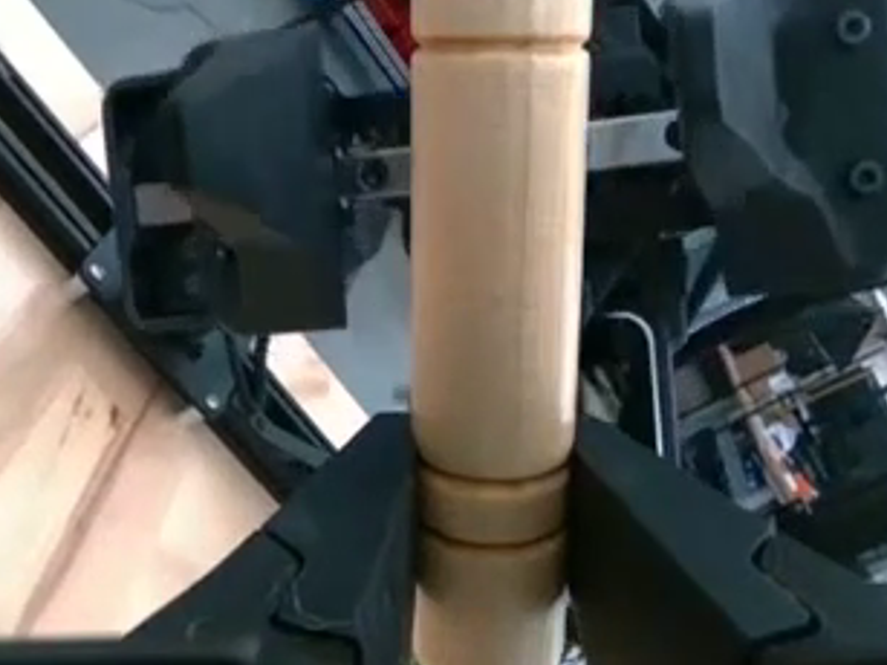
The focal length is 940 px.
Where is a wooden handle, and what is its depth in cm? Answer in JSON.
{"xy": [501, 154], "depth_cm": 8.9}
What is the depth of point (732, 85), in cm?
12.0
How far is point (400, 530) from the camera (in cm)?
8.4
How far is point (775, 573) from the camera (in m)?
0.067
